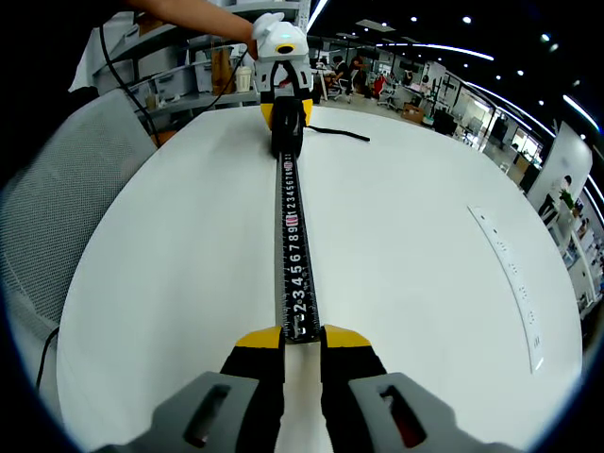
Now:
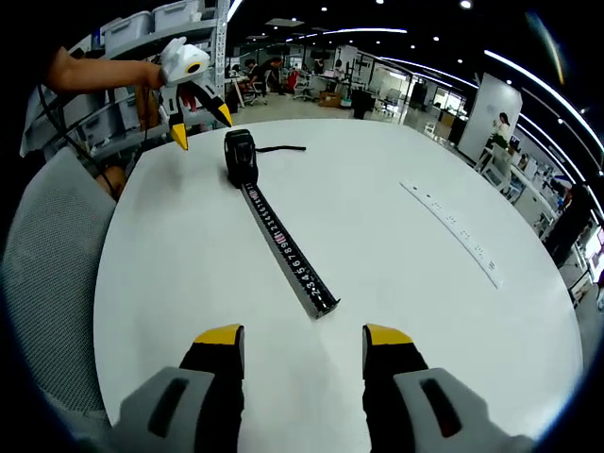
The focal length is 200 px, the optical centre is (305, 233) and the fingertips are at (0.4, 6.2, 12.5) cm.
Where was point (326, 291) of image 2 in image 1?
[314, 312]
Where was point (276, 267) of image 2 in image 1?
[270, 254]
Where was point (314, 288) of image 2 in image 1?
[301, 300]
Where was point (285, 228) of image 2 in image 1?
[303, 210]
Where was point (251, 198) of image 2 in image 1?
[283, 169]
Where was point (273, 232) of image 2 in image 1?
[287, 210]
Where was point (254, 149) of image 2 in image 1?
[305, 119]
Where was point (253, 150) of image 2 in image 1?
[301, 117]
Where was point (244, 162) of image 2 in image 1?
[287, 127]
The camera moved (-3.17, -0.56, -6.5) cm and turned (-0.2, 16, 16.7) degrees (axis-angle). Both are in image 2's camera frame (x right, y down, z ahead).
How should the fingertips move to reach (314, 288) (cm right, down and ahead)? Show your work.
Match in image 1: (301, 300)
Lens distortion: small
Without the rotation = (301, 300) rotated by (0.2, -16, -16.7) degrees = (265, 308)
Disparity in x = 265 - 314 = -49 px
Pixels from centre = 265 - 305 = -40 px
Depth = (focal length * move right - pixels from centre * move ahead) / disparity = (200 * (-3.17) - (-40) * (-6.5)) / (-49) = (-634 - 260) / (-49) = -894 / (-49) = 18.2 cm
Right of the camera = (x - centre x) * depth / focal length = (314 - 305) * 18.2 / 200 = 0.8 cm
Down from the camera = (y - centre y) * depth / focal length = (288 - 233) * 18.2 / 200 = 5.0 cm
Offset = (right, down, depth) - fingertips = (0.8, 5.0, 18.2) - (0.4, 6.2, 12.5) = (0.4, -1.2, 5.7) cm
Would closing now pinch that exact spot? no
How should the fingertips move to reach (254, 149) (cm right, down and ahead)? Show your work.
Match in image 1: (305, 119)
Lens distortion: significant, but it mostly cancels in the depth
Without the rotation = (305, 119) rotated by (0.2, -16, -16.7) degrees = (212, 124)
Disparity in x = 212 - 254 = -42 px
Pixels from centre = 212 - 305 = -93 px
Depth = (focal length * move right - pixels from centre * move ahead) / disparity = (200 * (-3.17) - (-93) * (-6.5)) / (-42) = (-634 - 604.5) / (-42) = -1238.5 / (-42) = 29.5 cm
Right of the camera ~ -8.2 cm
Down from the camera ~ -13.5 cm
Offset = (right, down, depth) - fingertips = (-8.2, -13.5, 29.5) - (0.4, 6.2, 12.5) = (-8.6, -19.7, 17.0) cm
Would closing now pinch that exact spot? no
